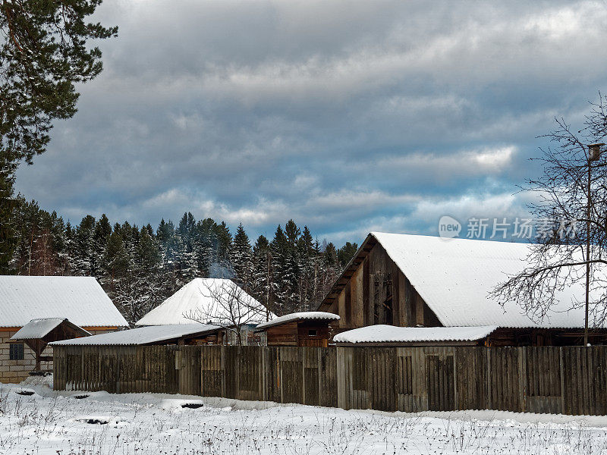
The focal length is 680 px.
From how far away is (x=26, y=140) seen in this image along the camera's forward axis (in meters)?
24.7

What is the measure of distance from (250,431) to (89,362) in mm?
16587

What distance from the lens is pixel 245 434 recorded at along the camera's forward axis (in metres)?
16.4

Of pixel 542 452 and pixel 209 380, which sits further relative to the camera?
pixel 209 380

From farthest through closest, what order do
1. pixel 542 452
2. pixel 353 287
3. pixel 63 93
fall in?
1. pixel 353 287
2. pixel 63 93
3. pixel 542 452

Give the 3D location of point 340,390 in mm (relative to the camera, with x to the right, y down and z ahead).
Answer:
(1250, 5529, 23062)

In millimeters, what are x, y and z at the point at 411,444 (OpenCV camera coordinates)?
(2359, 4727, 14812)

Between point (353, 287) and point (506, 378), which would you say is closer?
point (506, 378)

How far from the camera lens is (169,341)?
31.0m

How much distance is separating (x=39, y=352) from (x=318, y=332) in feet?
54.6

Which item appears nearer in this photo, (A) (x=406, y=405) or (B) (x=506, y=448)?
(B) (x=506, y=448)

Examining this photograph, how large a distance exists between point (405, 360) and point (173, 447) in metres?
9.23

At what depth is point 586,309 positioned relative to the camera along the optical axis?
2500 cm

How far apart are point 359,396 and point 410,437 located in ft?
22.0

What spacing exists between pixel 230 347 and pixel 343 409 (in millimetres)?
5877

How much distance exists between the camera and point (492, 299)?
110 feet

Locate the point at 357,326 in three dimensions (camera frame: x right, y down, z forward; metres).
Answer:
(2.92, 5.32, 36.50)

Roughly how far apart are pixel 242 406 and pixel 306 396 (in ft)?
9.39

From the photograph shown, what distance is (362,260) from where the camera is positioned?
37.0 m

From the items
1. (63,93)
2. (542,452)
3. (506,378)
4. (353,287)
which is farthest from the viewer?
(353,287)

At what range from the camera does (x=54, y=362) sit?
1304 inches

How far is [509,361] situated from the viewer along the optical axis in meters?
19.8

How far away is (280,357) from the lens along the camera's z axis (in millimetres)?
24781
